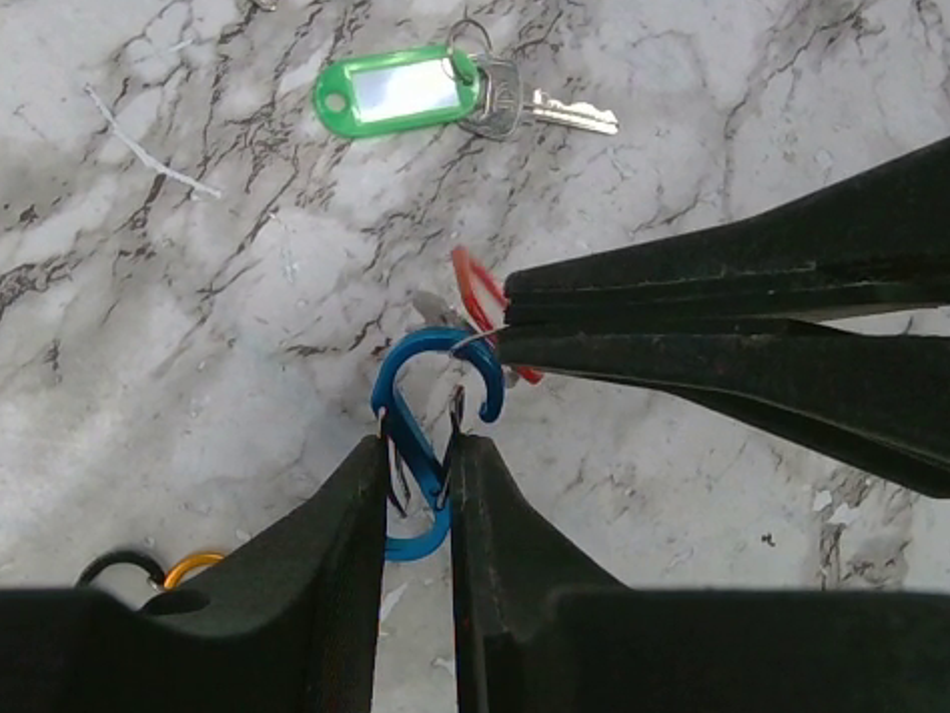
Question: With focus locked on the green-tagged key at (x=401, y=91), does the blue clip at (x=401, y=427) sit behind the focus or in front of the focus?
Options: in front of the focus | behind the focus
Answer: in front of the focus

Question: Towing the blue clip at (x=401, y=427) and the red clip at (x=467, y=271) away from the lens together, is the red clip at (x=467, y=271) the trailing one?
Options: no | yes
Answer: no

